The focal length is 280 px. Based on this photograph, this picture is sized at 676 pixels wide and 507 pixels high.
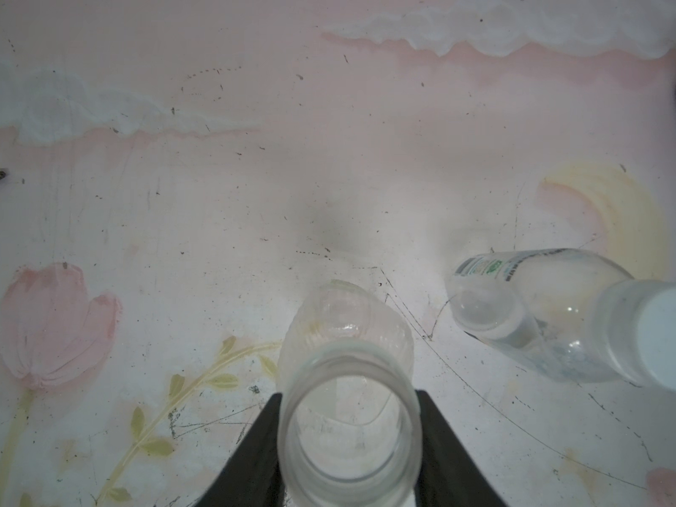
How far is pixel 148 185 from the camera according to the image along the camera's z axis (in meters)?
0.279

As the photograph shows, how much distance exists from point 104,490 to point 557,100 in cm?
55.1

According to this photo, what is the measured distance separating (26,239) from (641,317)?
445 millimetres

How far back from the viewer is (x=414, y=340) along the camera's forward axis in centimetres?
26.8

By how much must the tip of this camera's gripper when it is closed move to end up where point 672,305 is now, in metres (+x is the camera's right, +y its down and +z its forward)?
(0.124, -0.029, 0.007)

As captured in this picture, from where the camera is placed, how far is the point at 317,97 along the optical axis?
280mm

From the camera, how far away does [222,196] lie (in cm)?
27.7

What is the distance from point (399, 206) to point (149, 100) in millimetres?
263

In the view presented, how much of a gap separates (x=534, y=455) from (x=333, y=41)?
421mm

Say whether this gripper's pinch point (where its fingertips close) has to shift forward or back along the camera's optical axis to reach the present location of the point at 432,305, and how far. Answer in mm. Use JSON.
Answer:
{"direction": "forward", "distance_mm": 173}

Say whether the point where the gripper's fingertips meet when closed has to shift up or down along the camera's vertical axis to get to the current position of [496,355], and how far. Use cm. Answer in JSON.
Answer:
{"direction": "down", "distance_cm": 4.2}

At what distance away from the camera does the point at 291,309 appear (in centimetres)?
27.1

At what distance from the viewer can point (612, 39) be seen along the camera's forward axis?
0.911 ft

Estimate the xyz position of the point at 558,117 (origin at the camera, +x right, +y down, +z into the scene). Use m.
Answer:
(0.223, -0.128, 0.275)

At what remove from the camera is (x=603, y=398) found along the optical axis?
0.263 metres

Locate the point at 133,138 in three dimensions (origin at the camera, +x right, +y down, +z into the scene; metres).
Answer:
(-0.198, -0.105, 0.281)

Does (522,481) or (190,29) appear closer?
(522,481)

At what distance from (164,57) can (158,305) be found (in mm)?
227

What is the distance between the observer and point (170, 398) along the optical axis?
0.270 m

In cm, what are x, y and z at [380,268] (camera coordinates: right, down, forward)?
(4.1, 1.3, 27.2)

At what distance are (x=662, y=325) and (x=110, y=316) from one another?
37.6 centimetres

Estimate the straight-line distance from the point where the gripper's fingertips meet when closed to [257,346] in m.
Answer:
0.194

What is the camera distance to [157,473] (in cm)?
26.7
